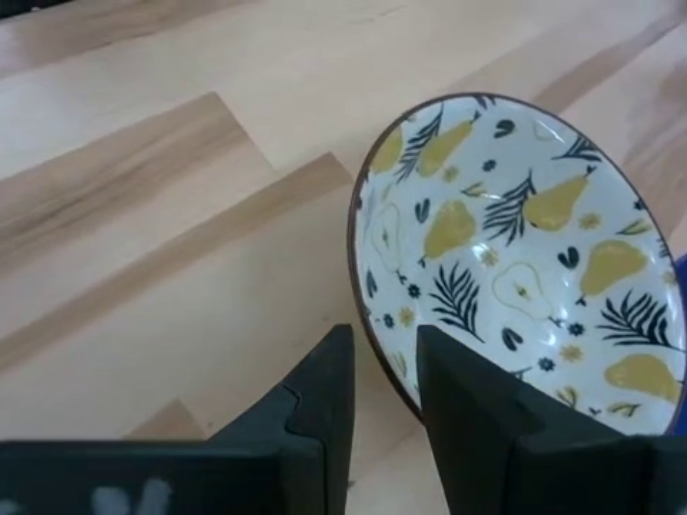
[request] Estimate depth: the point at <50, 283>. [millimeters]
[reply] 136 millimeters.
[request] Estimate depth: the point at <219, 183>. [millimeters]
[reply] 166 millimeters.
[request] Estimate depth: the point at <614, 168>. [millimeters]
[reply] 164 millimeters.
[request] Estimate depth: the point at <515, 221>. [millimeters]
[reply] 179 millimeters.
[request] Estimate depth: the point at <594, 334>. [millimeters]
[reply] 163 millimeters.
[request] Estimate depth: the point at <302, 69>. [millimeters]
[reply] 197 millimeters.
